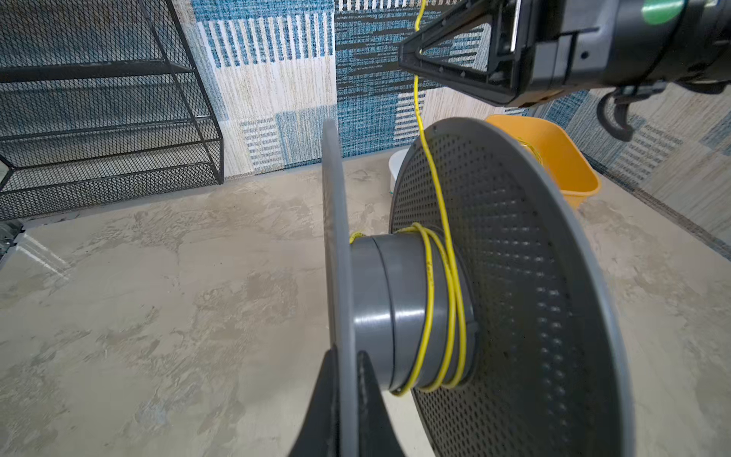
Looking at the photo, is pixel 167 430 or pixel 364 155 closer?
pixel 167 430

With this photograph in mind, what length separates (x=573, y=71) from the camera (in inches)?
4.68

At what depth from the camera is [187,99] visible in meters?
0.422

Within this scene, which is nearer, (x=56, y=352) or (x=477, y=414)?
(x=477, y=414)

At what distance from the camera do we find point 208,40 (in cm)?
40.4

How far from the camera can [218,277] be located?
1.272ft

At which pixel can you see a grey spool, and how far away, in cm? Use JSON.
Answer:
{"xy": [514, 277], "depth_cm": 9.4}

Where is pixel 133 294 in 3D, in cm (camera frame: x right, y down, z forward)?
(-31.2, 9.9, 36.9)

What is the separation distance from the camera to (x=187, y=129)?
0.452m

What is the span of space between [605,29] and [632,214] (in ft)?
1.834

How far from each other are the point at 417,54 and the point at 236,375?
0.356 meters

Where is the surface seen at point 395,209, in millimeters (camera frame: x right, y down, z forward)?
(34, -8, 198)

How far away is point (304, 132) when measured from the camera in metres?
0.551

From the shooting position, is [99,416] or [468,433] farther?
[99,416]

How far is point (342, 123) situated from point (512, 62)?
450 mm

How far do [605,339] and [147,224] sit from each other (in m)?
0.576

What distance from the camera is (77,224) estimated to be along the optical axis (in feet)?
1.489

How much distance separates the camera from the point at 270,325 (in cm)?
34.2
